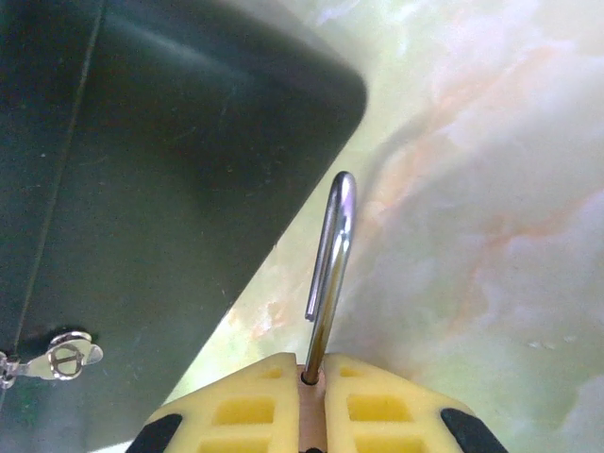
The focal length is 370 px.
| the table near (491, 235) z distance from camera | 0.08 m |
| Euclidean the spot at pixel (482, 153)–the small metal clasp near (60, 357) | 0.14 m |
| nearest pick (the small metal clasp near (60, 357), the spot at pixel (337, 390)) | The spot at pixel (337, 390) |
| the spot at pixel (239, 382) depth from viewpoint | 0.07 m |
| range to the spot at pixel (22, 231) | 0.09 m |
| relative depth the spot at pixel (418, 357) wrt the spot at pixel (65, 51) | 0.03 m |
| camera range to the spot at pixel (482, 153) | 0.08 m |
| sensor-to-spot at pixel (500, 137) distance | 0.08 m |
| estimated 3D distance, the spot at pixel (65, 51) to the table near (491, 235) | 0.09 m |
